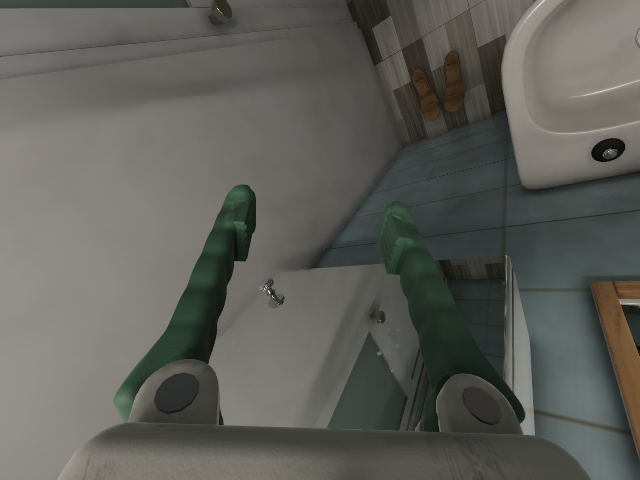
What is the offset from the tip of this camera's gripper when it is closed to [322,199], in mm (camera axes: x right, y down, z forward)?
(9, -128, 778)

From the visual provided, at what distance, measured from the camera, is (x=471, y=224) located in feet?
2.182

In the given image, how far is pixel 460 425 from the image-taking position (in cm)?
6.5

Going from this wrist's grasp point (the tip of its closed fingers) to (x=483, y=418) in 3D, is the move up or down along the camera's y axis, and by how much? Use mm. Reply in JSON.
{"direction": "down", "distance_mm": 59}

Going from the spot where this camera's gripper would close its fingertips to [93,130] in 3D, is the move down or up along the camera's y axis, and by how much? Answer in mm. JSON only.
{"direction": "up", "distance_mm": 178}

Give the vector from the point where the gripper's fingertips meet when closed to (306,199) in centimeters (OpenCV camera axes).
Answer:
(-4.4, -11.8, 71.3)

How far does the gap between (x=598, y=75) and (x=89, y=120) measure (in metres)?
1.029

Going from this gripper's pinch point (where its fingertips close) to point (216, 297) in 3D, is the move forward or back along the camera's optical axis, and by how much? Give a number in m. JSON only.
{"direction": "back", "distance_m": 0.073}

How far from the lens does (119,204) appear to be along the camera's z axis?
1.620ft

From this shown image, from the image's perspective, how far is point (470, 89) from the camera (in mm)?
1289

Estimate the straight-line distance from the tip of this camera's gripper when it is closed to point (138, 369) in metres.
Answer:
0.126

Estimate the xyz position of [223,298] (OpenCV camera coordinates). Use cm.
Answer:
(-4.0, 2.4, 11.2)

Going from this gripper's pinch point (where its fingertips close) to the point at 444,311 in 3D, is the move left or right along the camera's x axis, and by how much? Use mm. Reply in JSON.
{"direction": "right", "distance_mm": 47}

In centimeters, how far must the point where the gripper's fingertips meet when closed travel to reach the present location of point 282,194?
65.4

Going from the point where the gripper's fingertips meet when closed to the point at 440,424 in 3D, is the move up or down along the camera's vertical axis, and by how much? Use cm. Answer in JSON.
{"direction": "down", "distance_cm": 6.3}

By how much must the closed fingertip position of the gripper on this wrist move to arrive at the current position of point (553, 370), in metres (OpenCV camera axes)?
(0.290, 0.176, 0.160)

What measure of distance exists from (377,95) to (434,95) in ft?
0.923

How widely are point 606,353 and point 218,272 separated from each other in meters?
0.460

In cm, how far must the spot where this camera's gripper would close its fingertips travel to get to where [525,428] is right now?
27.2

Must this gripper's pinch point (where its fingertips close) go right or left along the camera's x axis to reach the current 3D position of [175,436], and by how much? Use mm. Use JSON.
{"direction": "left", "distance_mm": 26}
